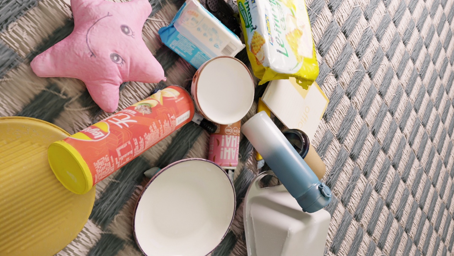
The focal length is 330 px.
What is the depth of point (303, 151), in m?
0.691
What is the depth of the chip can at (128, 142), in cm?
46.3
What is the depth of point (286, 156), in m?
0.611
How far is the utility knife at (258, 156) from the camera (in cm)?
71.2
